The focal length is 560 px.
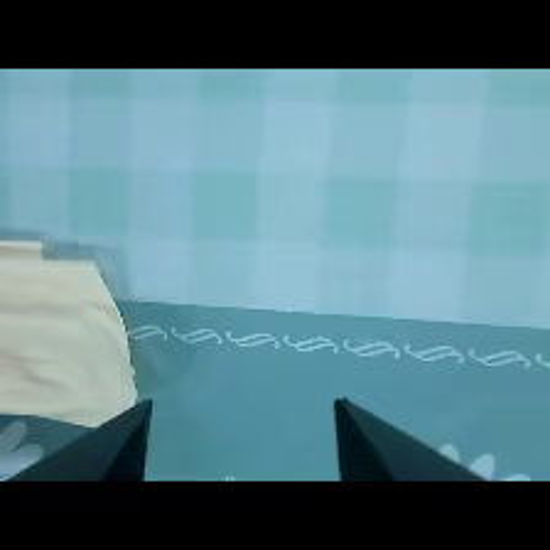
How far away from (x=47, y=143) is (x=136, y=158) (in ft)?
0.193

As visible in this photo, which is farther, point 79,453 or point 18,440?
point 18,440

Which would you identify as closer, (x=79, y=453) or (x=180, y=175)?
(x=79, y=453)

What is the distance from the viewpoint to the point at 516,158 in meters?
0.309

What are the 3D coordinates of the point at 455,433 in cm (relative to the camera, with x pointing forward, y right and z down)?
(33.3, 12.8, 7.5)

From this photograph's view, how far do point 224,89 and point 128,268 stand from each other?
0.124 metres

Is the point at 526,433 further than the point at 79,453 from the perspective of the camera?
Yes

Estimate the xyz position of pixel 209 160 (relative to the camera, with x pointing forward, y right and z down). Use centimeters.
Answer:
(33.8, -1.7, -8.7)

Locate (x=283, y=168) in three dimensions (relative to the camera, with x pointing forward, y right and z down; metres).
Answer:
(0.331, 0.026, -0.081)

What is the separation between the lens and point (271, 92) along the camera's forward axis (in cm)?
32.7

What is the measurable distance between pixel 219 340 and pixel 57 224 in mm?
128

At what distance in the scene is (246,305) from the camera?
0.348 m

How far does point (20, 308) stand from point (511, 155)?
1.018 feet

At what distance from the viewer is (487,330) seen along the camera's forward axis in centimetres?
32.4

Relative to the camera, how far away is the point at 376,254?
1.081 feet

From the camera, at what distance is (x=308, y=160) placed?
0.328m

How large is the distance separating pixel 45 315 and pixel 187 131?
0.492ft

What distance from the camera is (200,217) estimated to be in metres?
0.345

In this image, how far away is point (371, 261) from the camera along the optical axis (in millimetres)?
331

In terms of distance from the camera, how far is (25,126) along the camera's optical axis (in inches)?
13.99

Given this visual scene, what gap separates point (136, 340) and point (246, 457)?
0.341 feet
